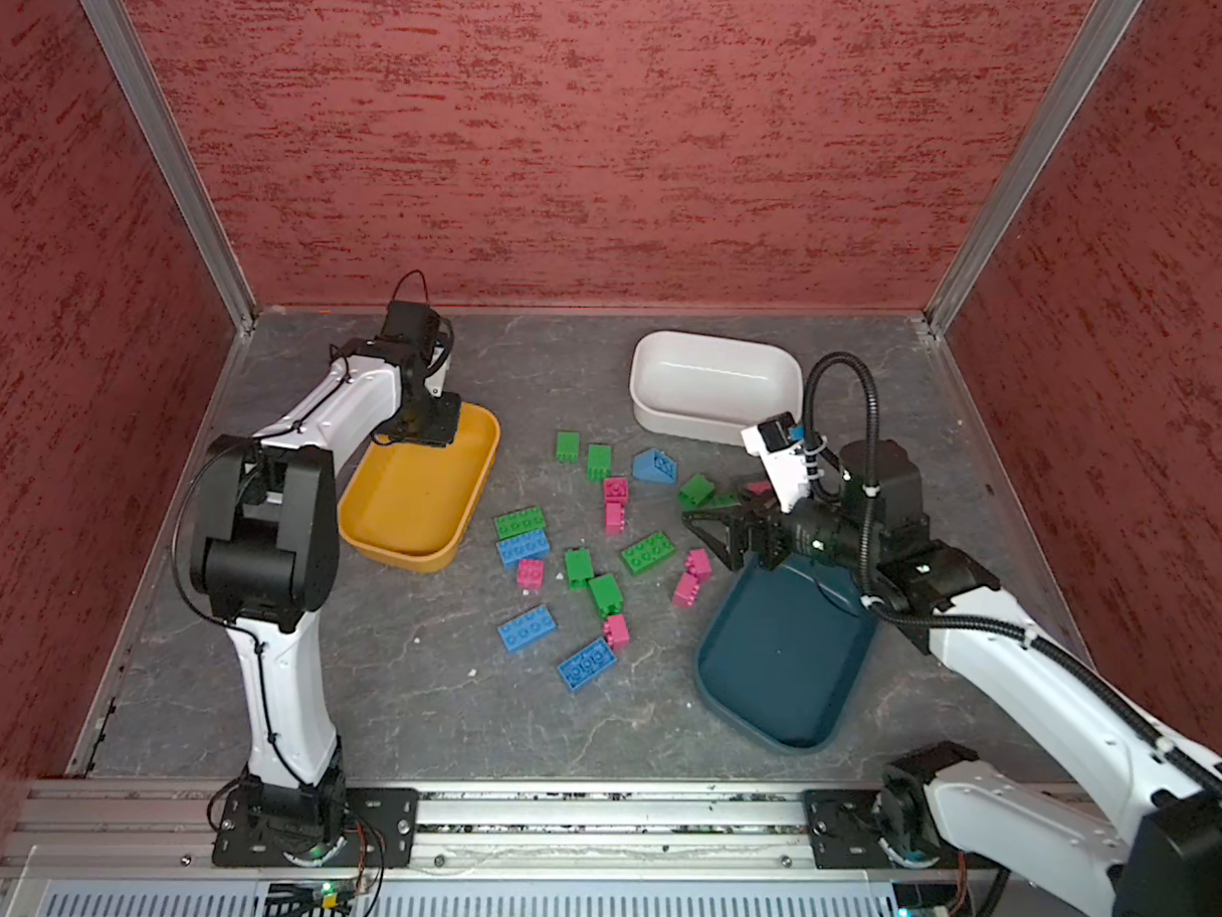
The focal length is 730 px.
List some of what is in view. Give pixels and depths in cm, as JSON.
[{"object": "pink brick", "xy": [616, 506], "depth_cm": 97.6}, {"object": "green long brick", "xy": [653, 547], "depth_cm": 94.6}, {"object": "green brick", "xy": [608, 601], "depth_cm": 88.8}, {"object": "green brick", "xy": [578, 564], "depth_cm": 91.8}]
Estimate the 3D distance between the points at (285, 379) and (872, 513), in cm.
88.9
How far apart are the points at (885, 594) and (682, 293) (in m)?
0.737
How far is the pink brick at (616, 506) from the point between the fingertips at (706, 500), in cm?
19.2
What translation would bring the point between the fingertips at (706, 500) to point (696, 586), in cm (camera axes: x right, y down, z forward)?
0.7, 12.3, 9.6
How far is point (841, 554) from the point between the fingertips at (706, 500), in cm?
16.5
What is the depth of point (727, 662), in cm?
86.7
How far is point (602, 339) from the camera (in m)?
1.221
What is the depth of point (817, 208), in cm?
112.3
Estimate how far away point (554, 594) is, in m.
0.922
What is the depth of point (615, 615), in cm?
88.6
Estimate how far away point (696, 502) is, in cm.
98.1
